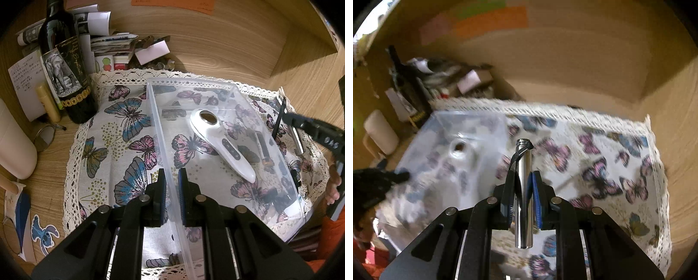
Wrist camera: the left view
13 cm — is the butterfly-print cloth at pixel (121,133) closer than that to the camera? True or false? False
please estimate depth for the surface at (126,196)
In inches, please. 5.9 in
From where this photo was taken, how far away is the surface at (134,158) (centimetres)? 18.3 cm
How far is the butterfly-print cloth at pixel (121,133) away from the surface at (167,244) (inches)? 6.9 in
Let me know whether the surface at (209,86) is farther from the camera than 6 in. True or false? True
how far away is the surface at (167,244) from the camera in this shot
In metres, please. 0.121 m
